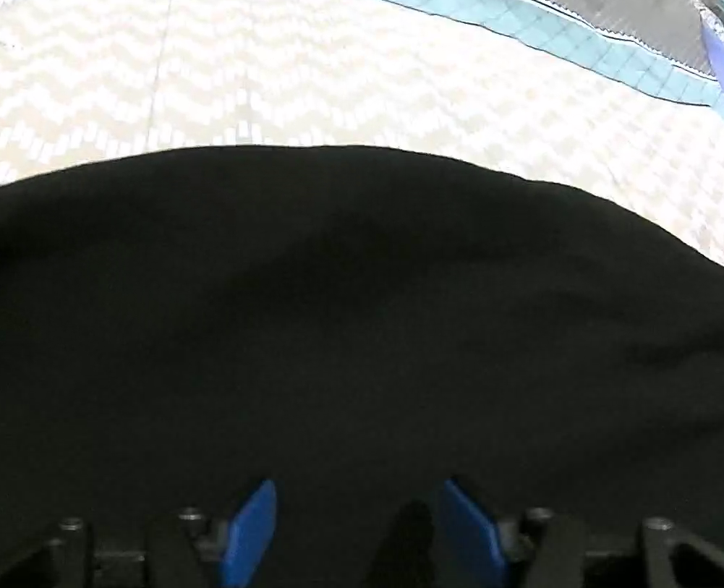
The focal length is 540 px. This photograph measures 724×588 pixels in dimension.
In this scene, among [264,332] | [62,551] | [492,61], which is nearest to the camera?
[62,551]

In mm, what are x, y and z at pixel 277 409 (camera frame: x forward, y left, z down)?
(173, 28, 37)

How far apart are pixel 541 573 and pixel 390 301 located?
0.150 meters

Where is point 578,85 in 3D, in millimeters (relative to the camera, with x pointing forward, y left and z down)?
(461, -203, -203)

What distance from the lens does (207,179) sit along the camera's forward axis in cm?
20.5

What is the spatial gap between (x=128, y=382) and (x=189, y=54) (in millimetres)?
235

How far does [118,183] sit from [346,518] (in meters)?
0.149

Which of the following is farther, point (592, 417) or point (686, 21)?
point (686, 21)

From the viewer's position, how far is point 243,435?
6.46 inches

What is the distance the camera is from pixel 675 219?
37.1 centimetres

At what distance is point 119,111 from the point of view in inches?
10.22

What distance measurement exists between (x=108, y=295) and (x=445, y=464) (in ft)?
0.423

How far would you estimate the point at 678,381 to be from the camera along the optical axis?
0.237 meters

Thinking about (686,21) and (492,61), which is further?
(686,21)

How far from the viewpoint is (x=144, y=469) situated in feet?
0.480

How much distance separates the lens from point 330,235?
0.696ft

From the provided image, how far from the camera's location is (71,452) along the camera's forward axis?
14.0 cm

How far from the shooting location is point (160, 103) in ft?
0.891

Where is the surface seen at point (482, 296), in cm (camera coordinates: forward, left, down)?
(22.8, -5.1, 0.1)

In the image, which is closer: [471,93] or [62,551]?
[62,551]

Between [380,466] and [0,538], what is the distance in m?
0.124

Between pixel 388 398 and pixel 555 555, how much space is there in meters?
0.115

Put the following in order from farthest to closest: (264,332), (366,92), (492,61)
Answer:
(492,61) → (366,92) → (264,332)
